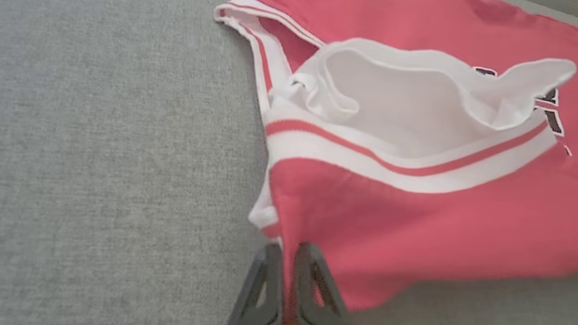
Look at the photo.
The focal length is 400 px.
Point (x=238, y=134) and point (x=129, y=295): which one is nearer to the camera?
point (x=129, y=295)
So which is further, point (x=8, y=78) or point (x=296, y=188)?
point (x=8, y=78)
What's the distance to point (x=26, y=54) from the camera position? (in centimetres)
approximately 16.8cm
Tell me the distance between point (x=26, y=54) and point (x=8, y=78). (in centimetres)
approximately 1.6cm
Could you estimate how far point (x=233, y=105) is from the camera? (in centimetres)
approximately 17.9cm
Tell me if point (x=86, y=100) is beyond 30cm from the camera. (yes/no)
no
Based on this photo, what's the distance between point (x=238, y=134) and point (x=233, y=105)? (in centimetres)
approximately 1.7cm
